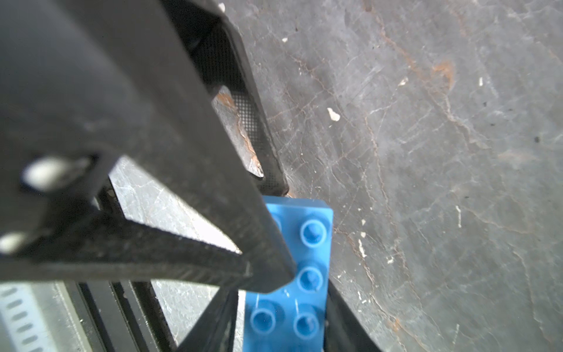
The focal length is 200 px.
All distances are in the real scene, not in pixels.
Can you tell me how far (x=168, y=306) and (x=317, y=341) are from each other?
0.148 m

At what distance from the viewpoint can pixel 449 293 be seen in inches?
5.87

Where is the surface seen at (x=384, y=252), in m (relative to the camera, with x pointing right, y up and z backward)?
(0.084, -0.055, -0.151)

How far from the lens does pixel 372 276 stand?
0.501 feet

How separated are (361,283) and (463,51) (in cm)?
17.5

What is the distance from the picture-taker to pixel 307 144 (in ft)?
0.497

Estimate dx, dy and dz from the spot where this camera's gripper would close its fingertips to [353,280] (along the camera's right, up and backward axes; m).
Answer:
(0.060, -0.026, -0.059)

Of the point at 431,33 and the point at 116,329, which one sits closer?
the point at 431,33

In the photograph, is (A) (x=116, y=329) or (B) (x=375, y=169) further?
(A) (x=116, y=329)

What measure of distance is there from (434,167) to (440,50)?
0.079m

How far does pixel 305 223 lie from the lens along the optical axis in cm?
7.3

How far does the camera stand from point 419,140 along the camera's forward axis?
0.477 ft

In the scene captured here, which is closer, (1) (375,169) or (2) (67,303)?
(1) (375,169)

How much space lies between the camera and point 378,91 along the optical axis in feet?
0.478

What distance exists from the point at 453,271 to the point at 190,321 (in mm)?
212

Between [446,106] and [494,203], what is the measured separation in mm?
75

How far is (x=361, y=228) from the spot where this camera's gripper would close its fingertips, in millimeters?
87

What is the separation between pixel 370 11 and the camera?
0.470 ft

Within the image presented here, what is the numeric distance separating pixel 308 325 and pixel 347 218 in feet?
0.296

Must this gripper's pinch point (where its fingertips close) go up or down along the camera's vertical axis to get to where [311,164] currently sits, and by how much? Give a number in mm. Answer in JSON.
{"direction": "up", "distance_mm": 59}

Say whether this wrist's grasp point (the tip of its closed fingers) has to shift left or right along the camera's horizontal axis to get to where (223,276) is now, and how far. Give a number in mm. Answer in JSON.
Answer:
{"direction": "left", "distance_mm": 17}

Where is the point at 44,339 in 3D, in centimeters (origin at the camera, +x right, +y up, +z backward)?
(-20.2, -13.4, -17.2)

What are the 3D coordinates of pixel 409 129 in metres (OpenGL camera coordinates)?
(0.099, 0.032, -0.145)

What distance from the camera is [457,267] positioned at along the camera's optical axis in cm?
14.8

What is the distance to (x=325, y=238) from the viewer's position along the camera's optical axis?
2.94 inches
